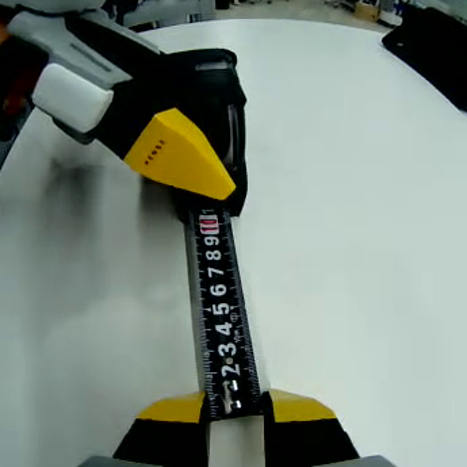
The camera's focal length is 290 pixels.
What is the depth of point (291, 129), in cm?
21.4
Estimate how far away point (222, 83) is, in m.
0.12
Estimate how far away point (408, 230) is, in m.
0.17
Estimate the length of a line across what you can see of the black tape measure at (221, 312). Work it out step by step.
Real size: about 2.2 cm
Edge pixels: (195, 317), (243, 309)
Size in the image = sqrt((243 - 195)^2 + (317 - 309)^2) = 49 px
